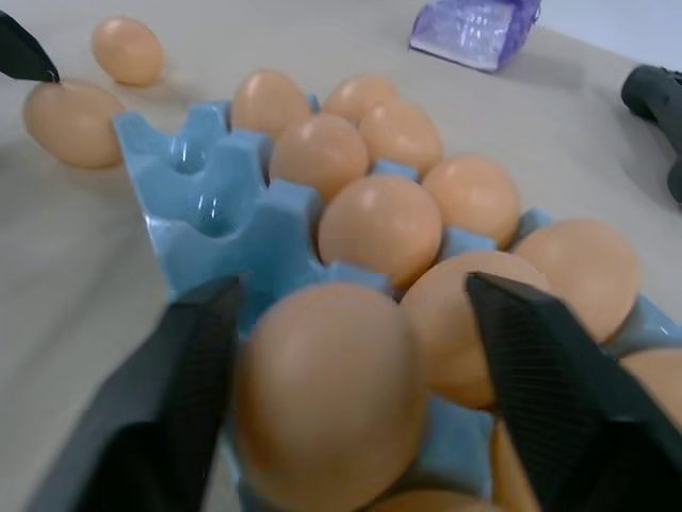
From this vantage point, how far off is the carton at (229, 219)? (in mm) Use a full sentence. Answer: In camera coordinates, the carton at (229, 219) has a depth of 175 millimetres.
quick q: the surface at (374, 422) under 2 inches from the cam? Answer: no
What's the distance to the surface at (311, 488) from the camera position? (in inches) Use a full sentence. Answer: The z-distance from the camera to the surface at (311, 488) is 3.0 inches.
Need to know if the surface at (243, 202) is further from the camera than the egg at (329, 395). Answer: yes
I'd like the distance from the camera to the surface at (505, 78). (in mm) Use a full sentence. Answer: The depth of the surface at (505, 78) is 406 millimetres.
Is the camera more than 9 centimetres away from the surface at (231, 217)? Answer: yes
